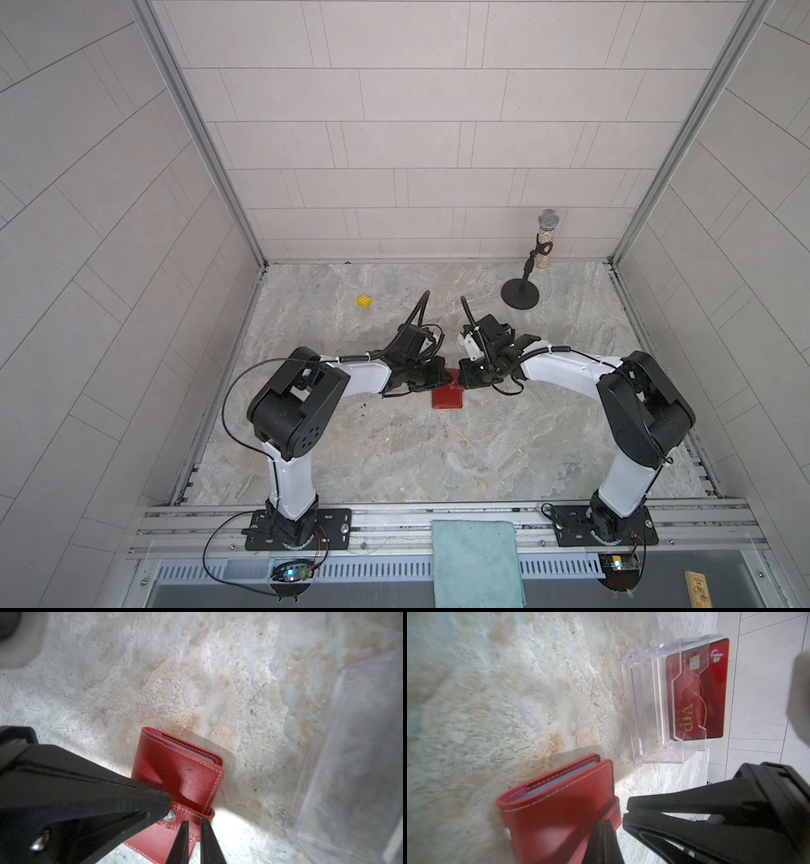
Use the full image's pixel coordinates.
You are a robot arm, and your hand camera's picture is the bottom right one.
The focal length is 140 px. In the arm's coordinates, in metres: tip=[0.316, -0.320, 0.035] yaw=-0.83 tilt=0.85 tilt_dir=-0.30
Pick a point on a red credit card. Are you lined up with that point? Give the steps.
Red credit card: at (696, 695)
Going straight down, the gripper lands at: (589, 818)
Gap right in the image ≈ 0.110 m
Gap up in the image ≈ 0.094 m
Image right, in the arm's axes = (cos(yaw), sin(yaw)) = (cos(-0.83), sin(-0.83)) = (0.675, -0.738)
Image up, in the arm's axes = (-sin(yaw), cos(yaw)) = (0.738, 0.675)
Move = gap right × image right + gap up × image up = 0.110 × (0.675, -0.738) + 0.094 × (0.738, 0.675) = (0.144, -0.018) m
Target = tip + move = (0.316, -0.320) + (0.144, -0.018) = (0.460, -0.338) m
Distance to move = √(0.144² + (-0.018)²) = 0.145 m
Lined up (within 0.02 m)? 0.145 ≥ 0.02, so no
